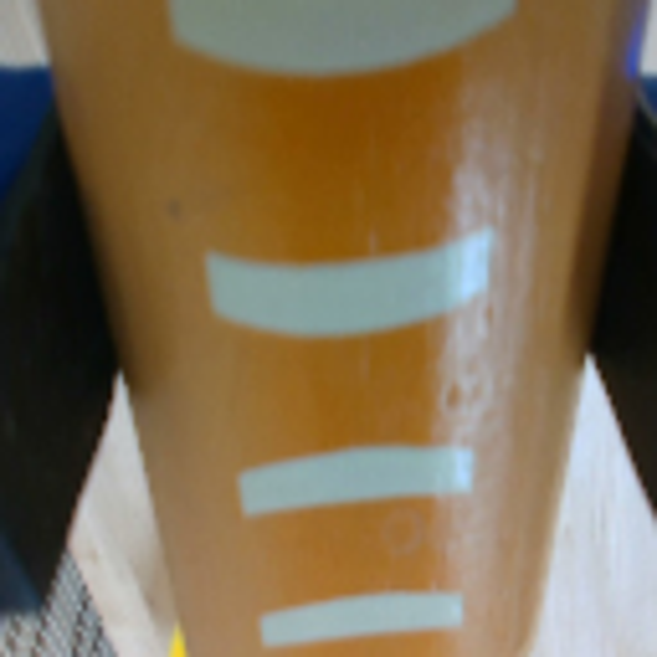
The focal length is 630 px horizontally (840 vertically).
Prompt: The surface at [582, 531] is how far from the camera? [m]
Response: 0.428

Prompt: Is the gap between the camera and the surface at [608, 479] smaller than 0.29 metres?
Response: no

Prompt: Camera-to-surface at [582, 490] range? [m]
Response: 0.412

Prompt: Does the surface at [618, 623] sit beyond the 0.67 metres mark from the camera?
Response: no

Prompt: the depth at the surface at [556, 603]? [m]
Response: 0.459

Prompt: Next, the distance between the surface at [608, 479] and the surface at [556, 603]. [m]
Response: 0.091

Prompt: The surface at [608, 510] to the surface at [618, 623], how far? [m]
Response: 0.093

